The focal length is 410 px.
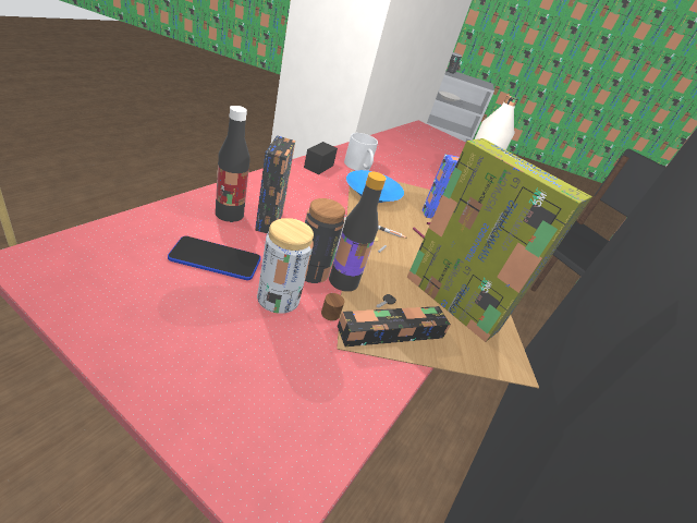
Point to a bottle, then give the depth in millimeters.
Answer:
[233,169], 795 millimeters

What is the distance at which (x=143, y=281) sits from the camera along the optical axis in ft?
2.238

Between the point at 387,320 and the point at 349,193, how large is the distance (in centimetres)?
49.3

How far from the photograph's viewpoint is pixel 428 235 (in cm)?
79.6

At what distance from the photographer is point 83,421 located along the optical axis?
1.196 metres

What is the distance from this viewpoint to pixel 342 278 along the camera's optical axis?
2.513 ft

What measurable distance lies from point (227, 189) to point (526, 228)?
1.833ft

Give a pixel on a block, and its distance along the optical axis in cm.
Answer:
(320, 157), 110.9 cm

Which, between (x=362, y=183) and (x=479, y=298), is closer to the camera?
(x=479, y=298)

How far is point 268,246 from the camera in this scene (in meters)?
0.627

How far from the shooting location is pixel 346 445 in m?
0.548

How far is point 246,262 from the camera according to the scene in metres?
0.771

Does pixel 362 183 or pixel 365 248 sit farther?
pixel 362 183

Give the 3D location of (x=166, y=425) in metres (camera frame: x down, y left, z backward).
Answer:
(0.203, 0.226, -0.510)

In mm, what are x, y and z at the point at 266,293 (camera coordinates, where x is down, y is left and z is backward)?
(53, 135, -674)

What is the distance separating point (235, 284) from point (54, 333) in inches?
10.53

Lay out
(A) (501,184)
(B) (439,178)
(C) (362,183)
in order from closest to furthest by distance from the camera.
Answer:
(A) (501,184) < (B) (439,178) < (C) (362,183)

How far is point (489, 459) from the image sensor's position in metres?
1.167

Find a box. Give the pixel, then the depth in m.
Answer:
(274, 182), 0.795 m

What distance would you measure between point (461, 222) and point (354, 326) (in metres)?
0.268
